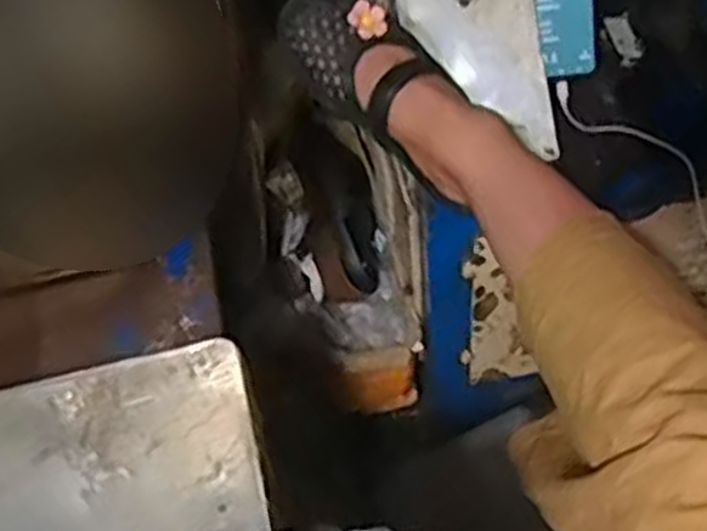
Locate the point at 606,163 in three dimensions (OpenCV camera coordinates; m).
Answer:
(0.251, -0.101, 0.907)

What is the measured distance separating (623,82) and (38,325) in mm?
612

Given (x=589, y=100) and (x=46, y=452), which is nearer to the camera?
(x=46, y=452)

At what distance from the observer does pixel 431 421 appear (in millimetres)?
1357

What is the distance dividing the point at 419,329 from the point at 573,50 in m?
0.366

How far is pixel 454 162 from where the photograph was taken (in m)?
0.727

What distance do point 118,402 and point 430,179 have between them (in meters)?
0.331

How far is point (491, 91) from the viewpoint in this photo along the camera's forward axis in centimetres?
85.6

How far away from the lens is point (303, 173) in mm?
1139

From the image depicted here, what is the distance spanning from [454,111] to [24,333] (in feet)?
1.227

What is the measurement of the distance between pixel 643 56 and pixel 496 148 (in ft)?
1.092

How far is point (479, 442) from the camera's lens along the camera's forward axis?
1.157 metres

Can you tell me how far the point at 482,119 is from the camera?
0.751 meters

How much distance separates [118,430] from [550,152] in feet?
1.558

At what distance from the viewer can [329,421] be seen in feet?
3.713

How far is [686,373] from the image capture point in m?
0.528

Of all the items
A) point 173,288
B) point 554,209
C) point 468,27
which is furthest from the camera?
point 468,27

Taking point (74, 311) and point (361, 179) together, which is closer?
point (74, 311)

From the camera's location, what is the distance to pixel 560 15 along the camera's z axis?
2.989 ft

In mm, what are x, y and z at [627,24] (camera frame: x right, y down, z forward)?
(289, -253, 974)

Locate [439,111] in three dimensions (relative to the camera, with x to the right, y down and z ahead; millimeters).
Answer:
(68, -121, 737)

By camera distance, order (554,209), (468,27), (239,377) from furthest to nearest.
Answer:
(468,27), (554,209), (239,377)

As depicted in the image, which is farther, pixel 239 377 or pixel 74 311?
pixel 74 311
